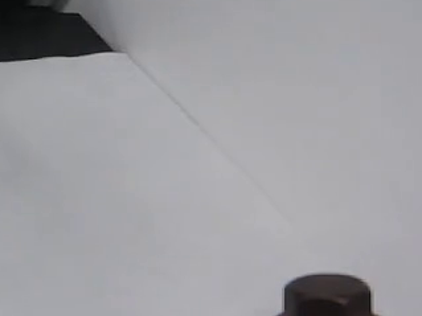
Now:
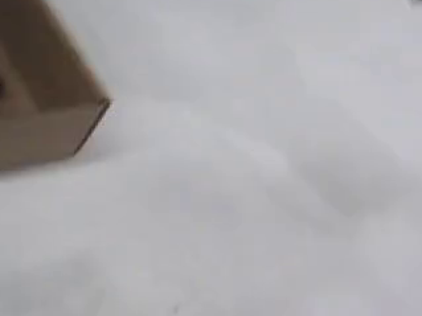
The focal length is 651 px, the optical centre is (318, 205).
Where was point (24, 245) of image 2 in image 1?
out of view
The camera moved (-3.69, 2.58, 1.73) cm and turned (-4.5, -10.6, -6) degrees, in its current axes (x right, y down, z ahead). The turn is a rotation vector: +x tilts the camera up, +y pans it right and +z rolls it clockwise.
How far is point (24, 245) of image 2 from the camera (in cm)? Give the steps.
Same point in image 1: out of view, so can't triangulate
Estimated depth ~ 33.7 cm
